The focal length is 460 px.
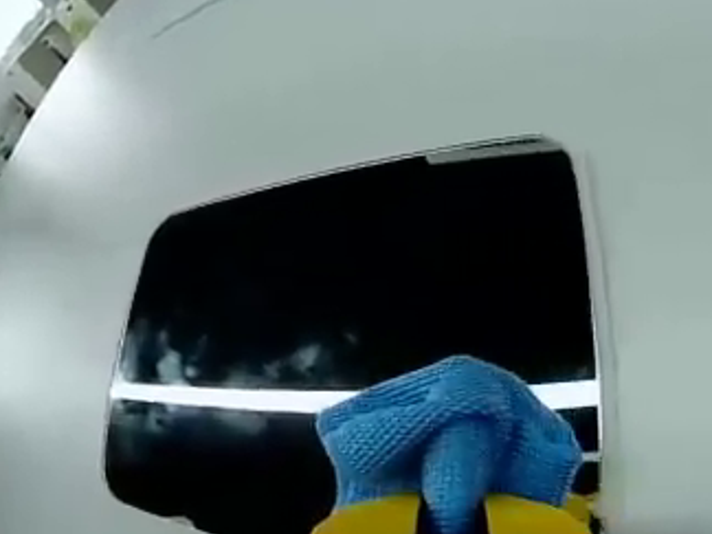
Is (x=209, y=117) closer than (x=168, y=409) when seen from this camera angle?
No

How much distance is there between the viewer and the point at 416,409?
0.342ft

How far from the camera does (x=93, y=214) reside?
0.34 meters

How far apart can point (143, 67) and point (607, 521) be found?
0.56 metres

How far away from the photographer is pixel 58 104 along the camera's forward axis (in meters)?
0.62

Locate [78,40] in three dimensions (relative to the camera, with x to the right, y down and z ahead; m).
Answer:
(-2.450, -1.918, 3.085)

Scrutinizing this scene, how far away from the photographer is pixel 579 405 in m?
0.12

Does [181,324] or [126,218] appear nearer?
[181,324]

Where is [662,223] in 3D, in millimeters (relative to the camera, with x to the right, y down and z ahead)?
(107, -17, 137)

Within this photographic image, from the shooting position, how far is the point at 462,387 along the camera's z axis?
0.347 ft

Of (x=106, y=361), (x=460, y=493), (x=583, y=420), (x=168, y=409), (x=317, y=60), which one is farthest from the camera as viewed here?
(x=317, y=60)

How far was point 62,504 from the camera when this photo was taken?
21.9 centimetres

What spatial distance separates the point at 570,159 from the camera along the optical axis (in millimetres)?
157

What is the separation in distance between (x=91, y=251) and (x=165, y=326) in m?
0.14

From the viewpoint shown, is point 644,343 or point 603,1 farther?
point 603,1

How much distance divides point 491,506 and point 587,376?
0.06 metres

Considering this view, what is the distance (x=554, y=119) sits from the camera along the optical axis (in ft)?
0.58

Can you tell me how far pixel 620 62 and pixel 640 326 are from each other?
0.13 m

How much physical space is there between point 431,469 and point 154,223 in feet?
0.80

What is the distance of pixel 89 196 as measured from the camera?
35.6cm

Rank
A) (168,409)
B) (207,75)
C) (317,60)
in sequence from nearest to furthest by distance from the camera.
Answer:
(168,409) → (317,60) → (207,75)

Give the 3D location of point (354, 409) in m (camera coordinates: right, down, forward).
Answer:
(-0.001, 0.037, 0.116)

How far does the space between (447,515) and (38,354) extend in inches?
13.44
